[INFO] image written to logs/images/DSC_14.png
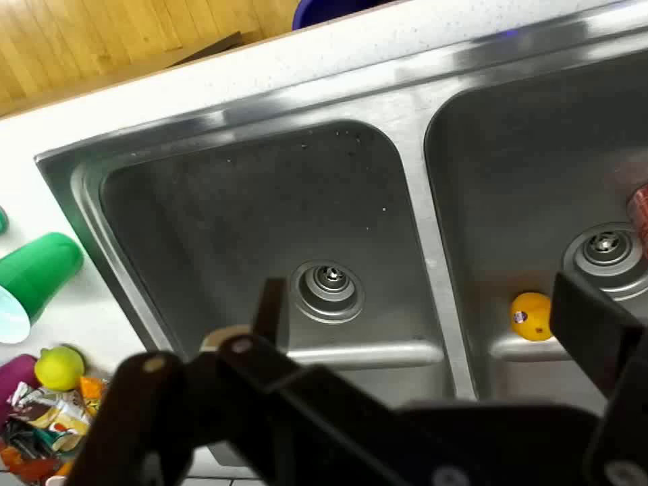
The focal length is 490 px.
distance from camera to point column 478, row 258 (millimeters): 631
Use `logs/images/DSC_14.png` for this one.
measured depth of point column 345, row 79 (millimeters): 425
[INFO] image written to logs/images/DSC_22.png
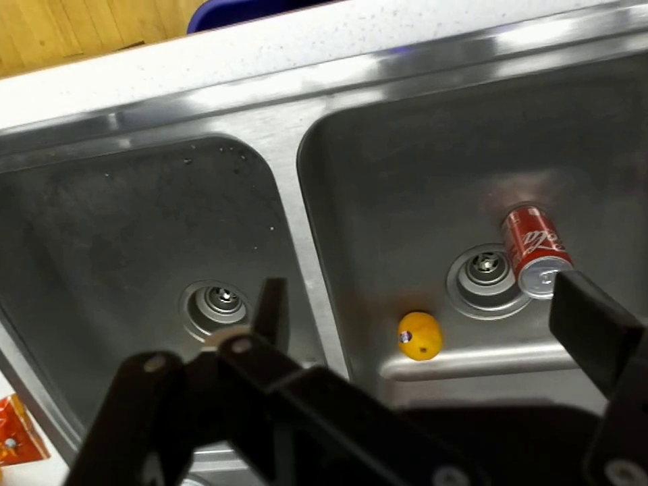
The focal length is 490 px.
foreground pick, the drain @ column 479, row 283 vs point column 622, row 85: point column 622, row 85
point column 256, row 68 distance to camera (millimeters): 397
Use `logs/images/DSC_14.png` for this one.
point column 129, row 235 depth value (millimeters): 613
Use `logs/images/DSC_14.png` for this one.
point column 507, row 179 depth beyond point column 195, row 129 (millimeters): 89
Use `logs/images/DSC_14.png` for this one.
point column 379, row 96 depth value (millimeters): 429
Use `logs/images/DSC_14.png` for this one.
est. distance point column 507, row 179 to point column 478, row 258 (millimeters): 112
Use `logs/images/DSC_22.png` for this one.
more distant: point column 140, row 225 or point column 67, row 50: point column 67, row 50
